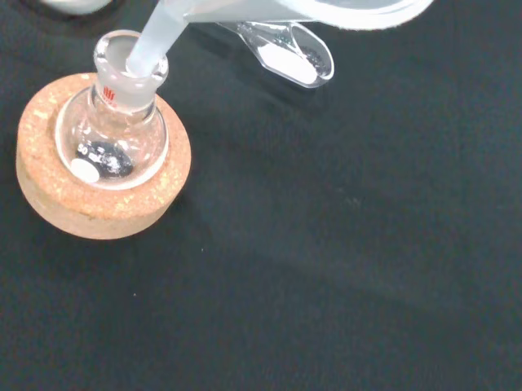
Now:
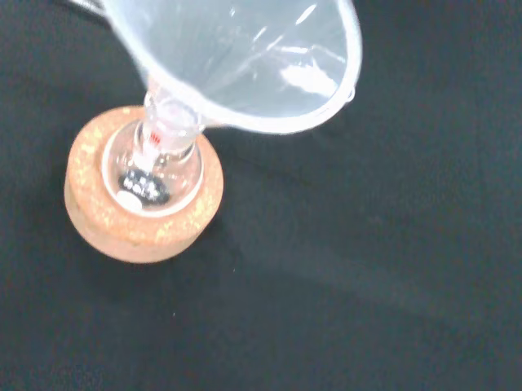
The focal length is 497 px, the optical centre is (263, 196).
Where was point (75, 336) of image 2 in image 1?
[24, 316]
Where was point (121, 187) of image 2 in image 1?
[76, 155]
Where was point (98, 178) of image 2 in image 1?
[51, 146]
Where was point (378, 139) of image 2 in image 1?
[358, 120]
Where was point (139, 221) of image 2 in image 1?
[95, 193]
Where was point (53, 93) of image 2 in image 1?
[8, 57]
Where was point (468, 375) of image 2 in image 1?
[446, 363]
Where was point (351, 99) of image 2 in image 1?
[329, 78]
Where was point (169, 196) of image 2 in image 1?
[131, 169]
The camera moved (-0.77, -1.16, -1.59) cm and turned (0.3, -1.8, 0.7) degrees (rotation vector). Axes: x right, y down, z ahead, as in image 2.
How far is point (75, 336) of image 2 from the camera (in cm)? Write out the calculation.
Same point in image 1: (24, 316)
Lens distortion: small
Without the rotation = (24, 316) rotated by (-0.3, 1.8, -0.7) degrees = (44, 320)
Parallax in x = 44 - 75 = -31 px
Pixels from centre = 44 - 263 = -219 px
Depth = (focal length * move right - pixels from centre * move ahead) / parallax = (497 * (-0.77) - (-219) * (-1.59)) / (-31) = (-382.69 - 348.21) / (-31) = -730.9 / (-31) = 23.6 cm
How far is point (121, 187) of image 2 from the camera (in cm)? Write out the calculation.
Same point in image 1: (76, 155)
Lens distortion: small
Without the rotation = (76, 155) rotated by (-0.3, 1.8, -0.7) degrees = (93, 160)
Parallax in x = 93 - 121 = -28 px
Pixels from centre = 93 - 263 = -170 px
Depth = (focal length * move right - pixels from centre * move ahead) / parallax = (497 * (-0.77) - (-170) * (-1.59)) / (-28) = (-382.69 - 270.3) / (-28) = -652.99 / (-28) = 23.3 cm
